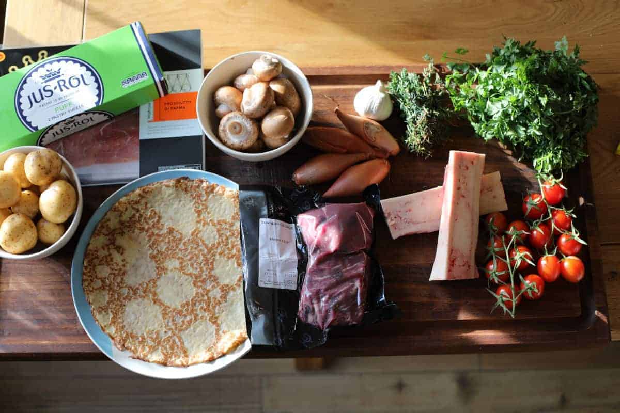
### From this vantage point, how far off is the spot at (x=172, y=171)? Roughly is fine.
104 centimetres

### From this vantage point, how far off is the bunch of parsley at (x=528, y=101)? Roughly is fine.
99 centimetres

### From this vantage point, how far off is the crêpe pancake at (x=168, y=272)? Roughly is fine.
103 centimetres

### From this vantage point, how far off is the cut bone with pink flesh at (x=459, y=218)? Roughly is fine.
103 centimetres

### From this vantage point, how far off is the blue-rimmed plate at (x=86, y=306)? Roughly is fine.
101 centimetres

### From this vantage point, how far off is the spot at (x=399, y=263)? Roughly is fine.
105 centimetres

